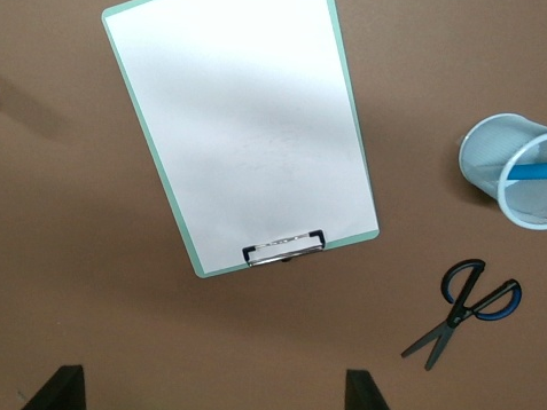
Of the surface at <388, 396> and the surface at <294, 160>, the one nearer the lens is the surface at <294, 160>.
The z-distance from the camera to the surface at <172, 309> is 0.551 meters.
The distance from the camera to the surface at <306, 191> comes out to 0.495 meters.
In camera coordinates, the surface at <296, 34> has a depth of 0.441 meters.
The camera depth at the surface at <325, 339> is 0.566 meters.
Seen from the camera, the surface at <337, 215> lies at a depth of 0.505 meters.
